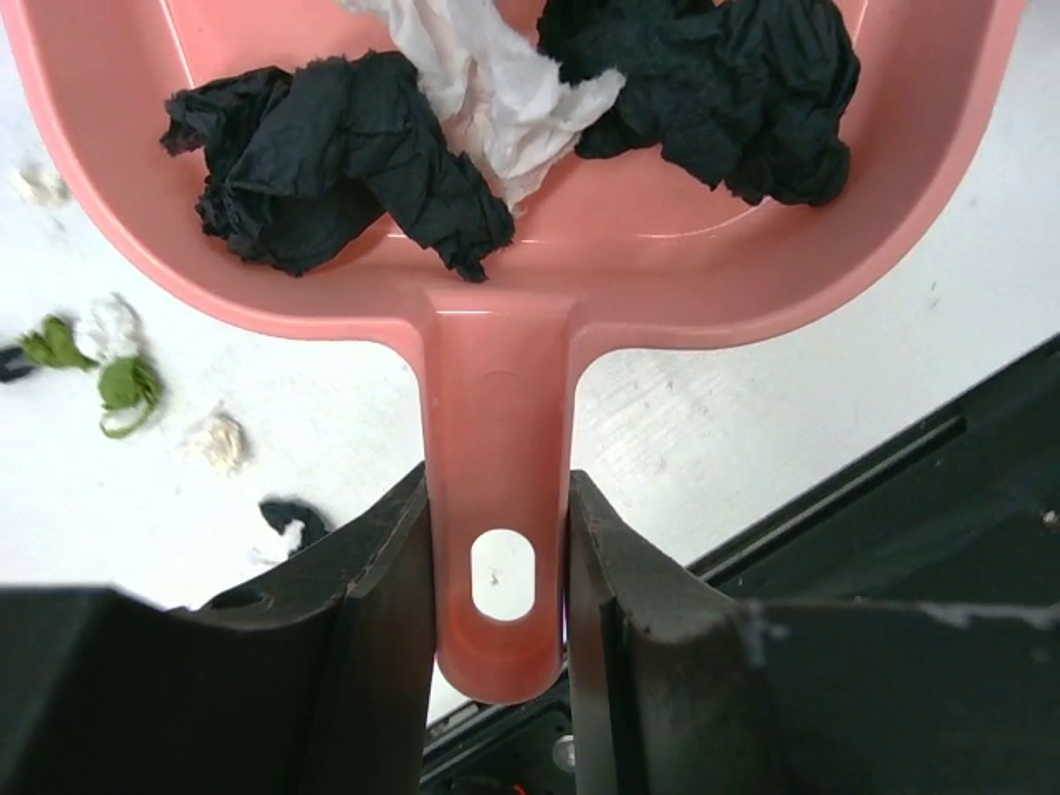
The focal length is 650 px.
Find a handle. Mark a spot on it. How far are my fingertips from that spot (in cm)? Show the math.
Where the fingertips would meet: at (504, 480), depth ≈ 14.9 cm
Handle: at (499, 385), depth ≈ 11.2 cm
Forward = object depth - fingertip depth = 11.2 - 14.9 = -3.7 cm
Right of the fingertips ≈ 0.0 cm
Down from the fingertips ≈ -2.1 cm
Straight-line distance = sqrt(forward^2 + right^2 + down^2) = sqrt((-3.7)^2 + 0.0^2 + (-2.1)^2) = 4.3 cm
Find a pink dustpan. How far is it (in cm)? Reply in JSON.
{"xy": [631, 257], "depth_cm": 12.6}
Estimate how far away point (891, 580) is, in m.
0.415
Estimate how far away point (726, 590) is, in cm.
42.8
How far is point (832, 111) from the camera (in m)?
0.101
